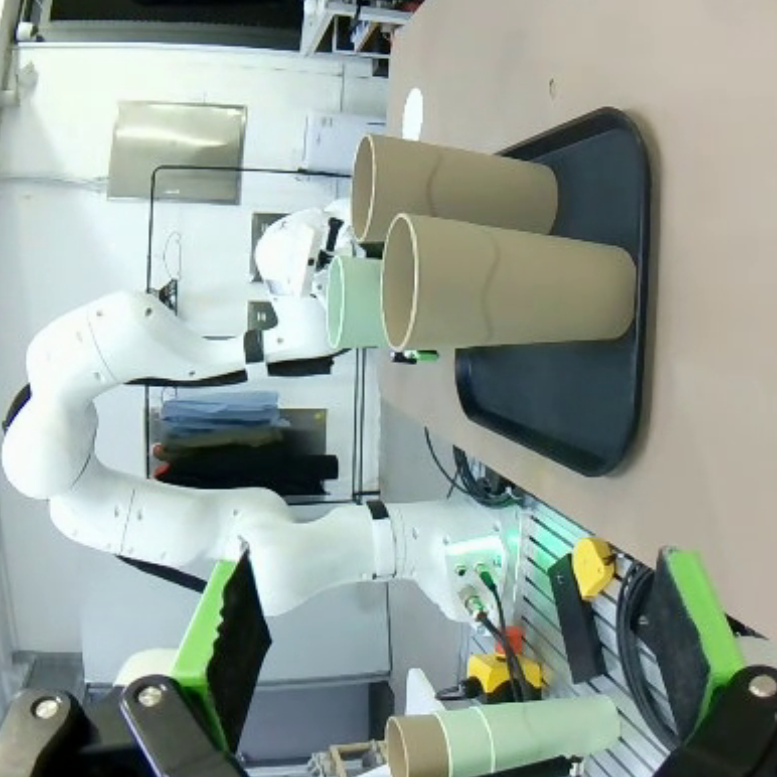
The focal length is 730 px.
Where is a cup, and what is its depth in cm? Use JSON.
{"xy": [399, 176], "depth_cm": 55.2}
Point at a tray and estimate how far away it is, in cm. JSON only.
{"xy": [564, 399], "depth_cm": 57.6}
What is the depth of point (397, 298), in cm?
49.1
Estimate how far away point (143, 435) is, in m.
4.058
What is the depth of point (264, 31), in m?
4.328
